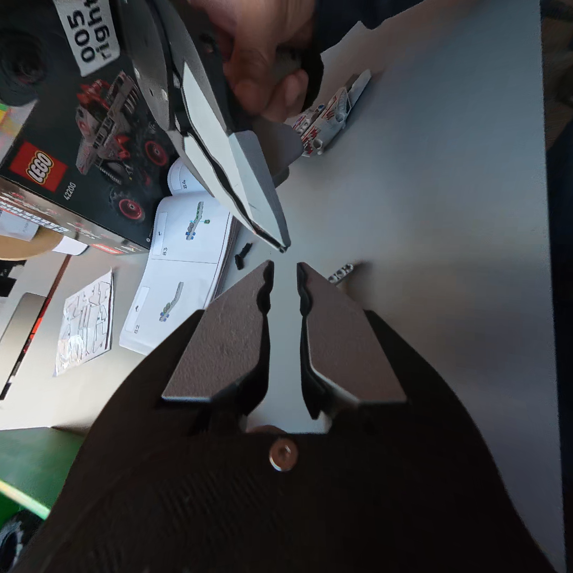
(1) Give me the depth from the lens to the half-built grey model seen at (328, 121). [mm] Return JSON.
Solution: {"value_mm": 231}
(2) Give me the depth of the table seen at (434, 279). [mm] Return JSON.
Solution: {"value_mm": 163}
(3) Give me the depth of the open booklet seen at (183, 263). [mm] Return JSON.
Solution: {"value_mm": 269}
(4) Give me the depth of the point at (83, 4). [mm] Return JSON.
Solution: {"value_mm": 123}
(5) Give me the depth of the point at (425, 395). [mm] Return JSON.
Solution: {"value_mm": 65}
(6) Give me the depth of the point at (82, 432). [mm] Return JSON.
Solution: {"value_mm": 260}
